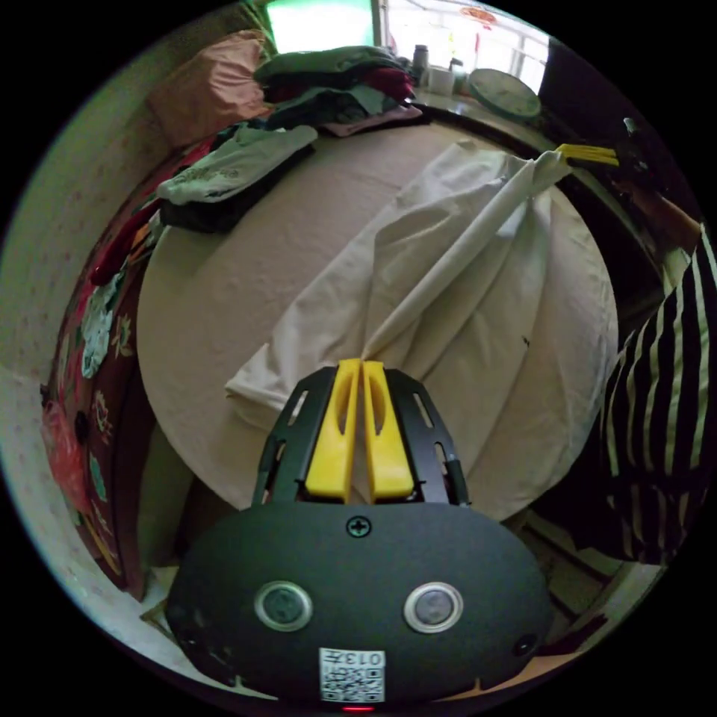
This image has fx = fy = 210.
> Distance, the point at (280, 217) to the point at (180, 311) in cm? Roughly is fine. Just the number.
20
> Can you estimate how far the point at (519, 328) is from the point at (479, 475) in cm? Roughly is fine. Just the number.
16
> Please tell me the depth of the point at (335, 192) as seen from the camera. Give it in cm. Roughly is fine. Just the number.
25
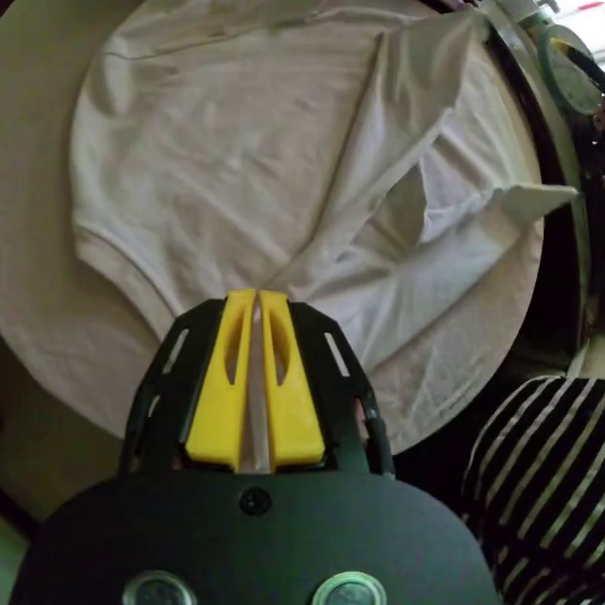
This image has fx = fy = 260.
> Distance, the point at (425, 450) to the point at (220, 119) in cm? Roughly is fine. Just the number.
49
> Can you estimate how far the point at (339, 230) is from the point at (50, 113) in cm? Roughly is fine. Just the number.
26
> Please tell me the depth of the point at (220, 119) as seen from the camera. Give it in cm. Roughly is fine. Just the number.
17
